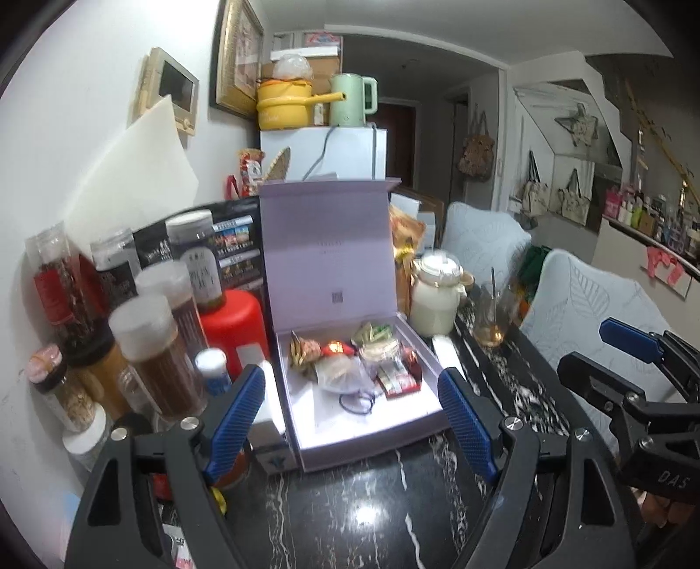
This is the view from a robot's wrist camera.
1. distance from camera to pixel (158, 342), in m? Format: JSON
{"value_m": 0.168}
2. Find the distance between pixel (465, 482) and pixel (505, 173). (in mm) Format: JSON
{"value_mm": 2080}
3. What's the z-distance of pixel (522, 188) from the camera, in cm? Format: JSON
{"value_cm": 169.3}
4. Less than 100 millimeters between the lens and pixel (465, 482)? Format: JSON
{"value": false}
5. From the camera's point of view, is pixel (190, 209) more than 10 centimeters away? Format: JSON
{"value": true}
